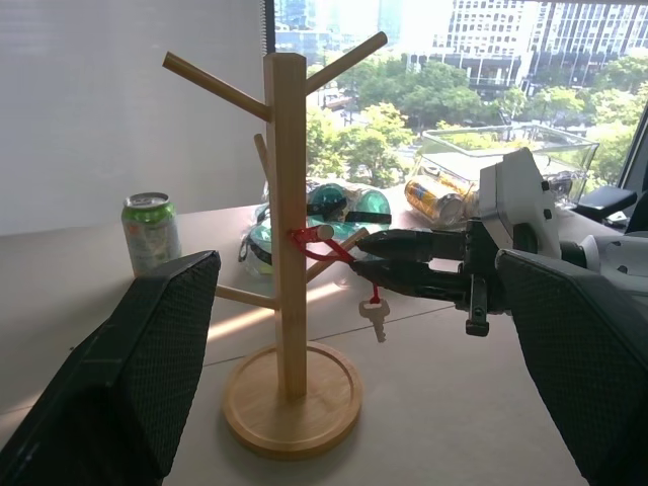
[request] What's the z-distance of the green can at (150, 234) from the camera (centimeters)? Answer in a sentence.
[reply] The depth of the green can at (150, 234) is 47.0 cm.
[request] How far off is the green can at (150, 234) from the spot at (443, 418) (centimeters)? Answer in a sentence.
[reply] The vector from the spot at (443, 418) to the green can at (150, 234) has a length of 37.0 cm.
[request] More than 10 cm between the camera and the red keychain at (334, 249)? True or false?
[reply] True.
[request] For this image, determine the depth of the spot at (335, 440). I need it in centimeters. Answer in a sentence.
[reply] The spot at (335, 440) lies at roughly 29.9 cm from the camera.
